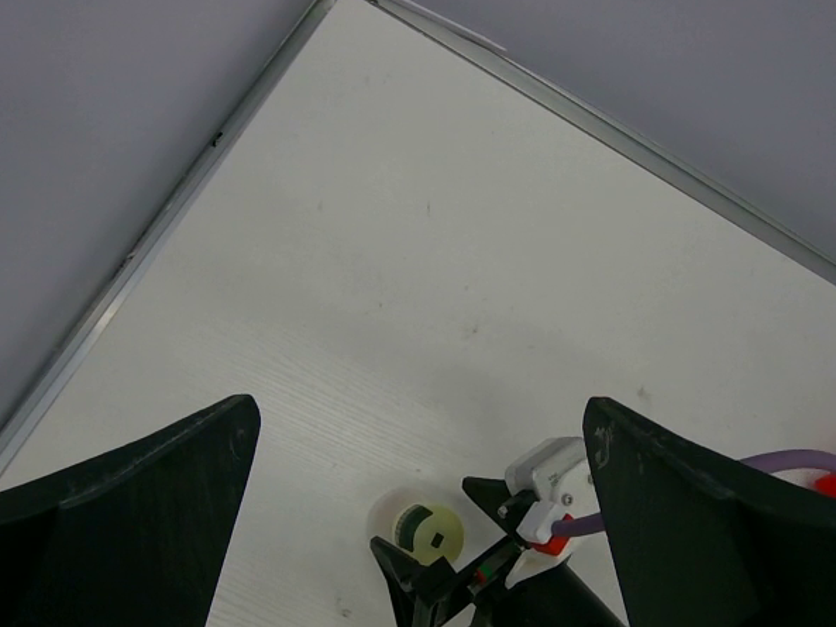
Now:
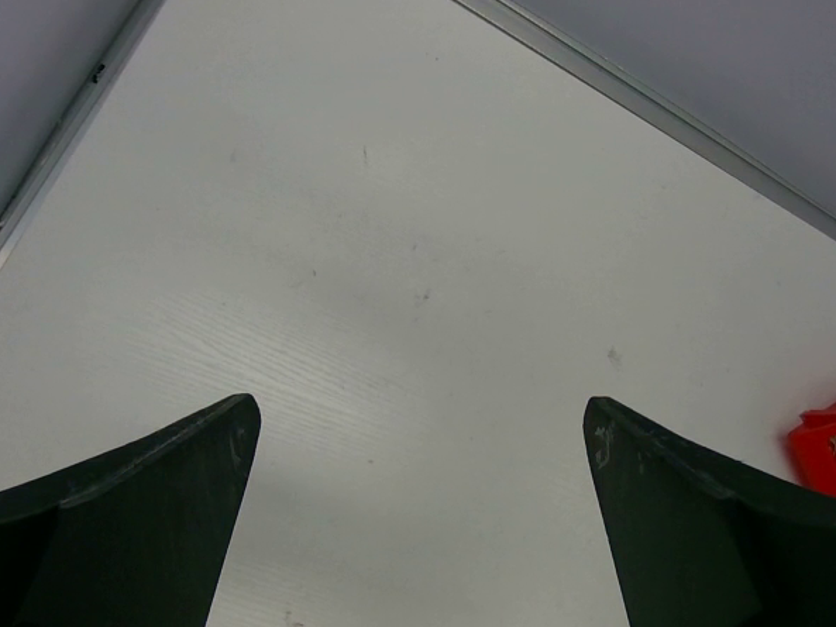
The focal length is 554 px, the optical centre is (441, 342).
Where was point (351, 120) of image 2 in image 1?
[419, 180]
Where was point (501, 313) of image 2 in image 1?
[541, 349]
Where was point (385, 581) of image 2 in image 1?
hidden
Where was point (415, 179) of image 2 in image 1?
[470, 231]
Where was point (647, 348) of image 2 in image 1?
[676, 390]
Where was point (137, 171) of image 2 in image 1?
[244, 214]
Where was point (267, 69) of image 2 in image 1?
[352, 138]
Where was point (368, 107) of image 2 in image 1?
[434, 170]
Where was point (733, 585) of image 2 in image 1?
on the gripper
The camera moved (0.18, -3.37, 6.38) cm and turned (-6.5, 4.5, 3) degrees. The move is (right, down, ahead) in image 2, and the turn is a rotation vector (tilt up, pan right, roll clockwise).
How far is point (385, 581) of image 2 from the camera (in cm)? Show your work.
Same point in image 1: hidden, so can't triangulate
Depth by eye ≈ 42.7 cm
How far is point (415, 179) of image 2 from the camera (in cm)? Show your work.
Same point in image 1: (470, 231)
Lens distortion: small
Corrected for the turn = (470, 231) rotated by (6.5, -4.5, -3) degrees = (419, 164)
Shift in y = 164 − 179 = -15 px
Pixels from centre = 164 − 342 = -178 px
Depth = (focal length × move down − pixels from centre × move ahead) ÷ shift = (554 × (-3.37) − (-178) × 6.38) ÷ (-15) = (-1866.98 − (-1135.64)) ÷ (-15) = -731.34 ÷ (-15) = 48.8 cm
